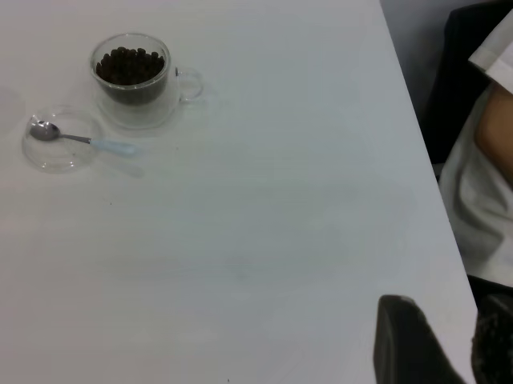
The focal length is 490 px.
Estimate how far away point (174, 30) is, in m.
0.675
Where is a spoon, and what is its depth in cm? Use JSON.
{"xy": [43, 131], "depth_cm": 56.7}
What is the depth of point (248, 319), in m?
0.473
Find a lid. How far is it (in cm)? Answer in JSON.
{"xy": [59, 155], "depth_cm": 55.6}
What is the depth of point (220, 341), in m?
0.460
